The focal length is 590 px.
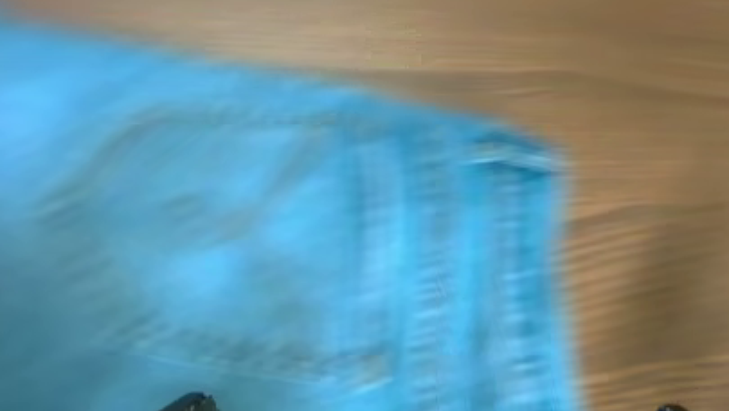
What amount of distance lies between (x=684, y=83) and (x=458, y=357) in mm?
286

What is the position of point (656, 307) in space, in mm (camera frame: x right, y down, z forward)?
(218, 76, 411)

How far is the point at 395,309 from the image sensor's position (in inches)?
13.74

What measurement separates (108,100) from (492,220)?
0.228 meters

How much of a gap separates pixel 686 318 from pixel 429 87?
0.873ft

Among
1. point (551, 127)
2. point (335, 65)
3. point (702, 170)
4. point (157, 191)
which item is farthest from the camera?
point (702, 170)

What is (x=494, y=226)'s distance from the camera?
374 millimetres

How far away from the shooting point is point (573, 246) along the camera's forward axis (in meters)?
0.392

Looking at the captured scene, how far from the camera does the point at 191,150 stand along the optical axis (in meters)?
0.322

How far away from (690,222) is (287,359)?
321mm

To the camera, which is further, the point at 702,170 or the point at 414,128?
the point at 702,170

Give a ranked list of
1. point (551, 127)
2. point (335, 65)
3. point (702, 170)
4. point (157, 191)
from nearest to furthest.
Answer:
point (157, 191) < point (335, 65) < point (551, 127) < point (702, 170)

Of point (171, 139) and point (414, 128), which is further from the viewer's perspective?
point (414, 128)

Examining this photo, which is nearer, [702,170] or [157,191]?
[157,191]

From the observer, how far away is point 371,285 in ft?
1.135

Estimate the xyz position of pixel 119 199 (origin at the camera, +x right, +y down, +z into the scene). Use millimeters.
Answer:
(-121, -3, 310)

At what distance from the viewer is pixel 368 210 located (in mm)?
349

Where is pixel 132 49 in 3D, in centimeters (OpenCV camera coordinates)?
(-11.7, -8.0, 31.8)

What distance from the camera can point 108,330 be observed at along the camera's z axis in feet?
0.995

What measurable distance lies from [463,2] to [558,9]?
0.077m

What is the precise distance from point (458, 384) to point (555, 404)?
7.6cm

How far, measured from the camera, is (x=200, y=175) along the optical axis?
1.059 ft

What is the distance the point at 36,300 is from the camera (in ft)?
0.969
